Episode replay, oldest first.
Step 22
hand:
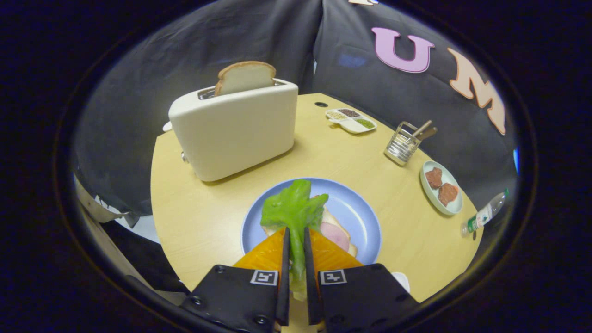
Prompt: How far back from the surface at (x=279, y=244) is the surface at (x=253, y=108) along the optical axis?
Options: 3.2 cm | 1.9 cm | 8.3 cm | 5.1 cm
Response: 8.3 cm

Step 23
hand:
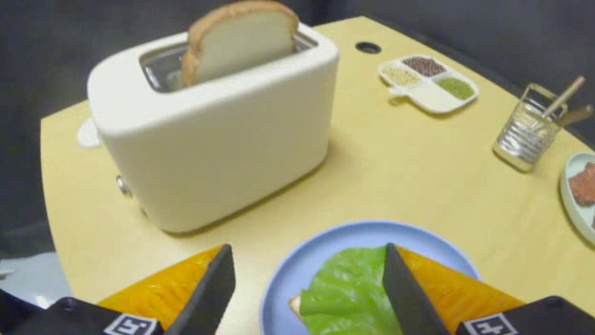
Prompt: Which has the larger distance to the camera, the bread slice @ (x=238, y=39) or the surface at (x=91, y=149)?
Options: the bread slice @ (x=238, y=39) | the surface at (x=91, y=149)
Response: the surface at (x=91, y=149)

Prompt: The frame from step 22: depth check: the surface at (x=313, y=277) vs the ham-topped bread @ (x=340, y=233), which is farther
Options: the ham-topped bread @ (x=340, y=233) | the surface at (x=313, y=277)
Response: the ham-topped bread @ (x=340, y=233)

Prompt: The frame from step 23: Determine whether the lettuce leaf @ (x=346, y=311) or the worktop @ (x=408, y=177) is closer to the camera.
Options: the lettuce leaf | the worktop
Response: the lettuce leaf

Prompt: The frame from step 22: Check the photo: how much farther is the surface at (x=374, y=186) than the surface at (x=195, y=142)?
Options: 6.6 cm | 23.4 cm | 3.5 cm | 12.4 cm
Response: 12.4 cm

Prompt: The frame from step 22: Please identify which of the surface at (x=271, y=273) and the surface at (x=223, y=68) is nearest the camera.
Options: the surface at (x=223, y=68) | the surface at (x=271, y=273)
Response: the surface at (x=271, y=273)

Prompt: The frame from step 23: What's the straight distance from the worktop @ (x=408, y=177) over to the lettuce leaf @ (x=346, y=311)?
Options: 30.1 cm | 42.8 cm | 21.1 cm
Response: 21.1 cm

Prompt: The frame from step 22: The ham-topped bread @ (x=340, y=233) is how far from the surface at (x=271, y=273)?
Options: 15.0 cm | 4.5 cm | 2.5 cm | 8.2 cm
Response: 15.0 cm

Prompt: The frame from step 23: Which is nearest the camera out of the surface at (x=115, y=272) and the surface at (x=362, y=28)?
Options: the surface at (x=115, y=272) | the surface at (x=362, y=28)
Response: the surface at (x=115, y=272)

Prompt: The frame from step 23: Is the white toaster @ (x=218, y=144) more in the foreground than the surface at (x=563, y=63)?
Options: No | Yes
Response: Yes

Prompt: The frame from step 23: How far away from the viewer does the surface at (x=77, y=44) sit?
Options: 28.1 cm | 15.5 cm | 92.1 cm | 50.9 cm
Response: 50.9 cm

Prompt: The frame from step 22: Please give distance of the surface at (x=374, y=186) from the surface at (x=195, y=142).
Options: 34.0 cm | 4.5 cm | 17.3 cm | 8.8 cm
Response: 34.0 cm

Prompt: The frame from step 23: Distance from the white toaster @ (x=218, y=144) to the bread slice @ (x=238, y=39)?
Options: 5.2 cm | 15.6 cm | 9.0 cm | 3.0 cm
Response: 9.0 cm

